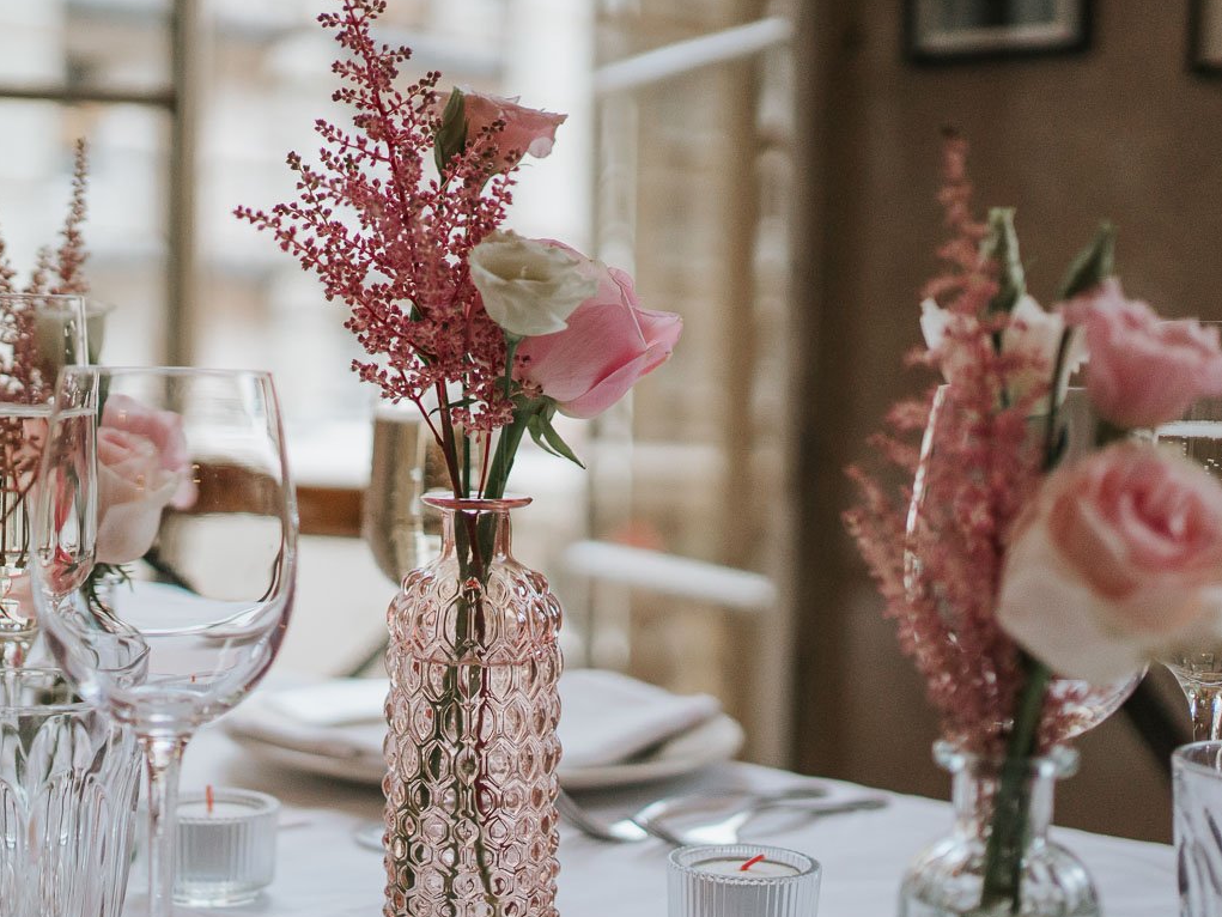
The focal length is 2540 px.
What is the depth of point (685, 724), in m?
1.099
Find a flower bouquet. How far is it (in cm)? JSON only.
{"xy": [480, 408], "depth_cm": 83.0}
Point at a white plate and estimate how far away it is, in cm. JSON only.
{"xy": [577, 777], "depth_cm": 104.2}
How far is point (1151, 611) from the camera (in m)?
0.636
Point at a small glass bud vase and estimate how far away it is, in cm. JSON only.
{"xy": [474, 755], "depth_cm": 83.1}
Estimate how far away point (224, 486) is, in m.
0.765
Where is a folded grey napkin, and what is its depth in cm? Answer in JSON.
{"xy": [579, 732], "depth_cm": 109.2}
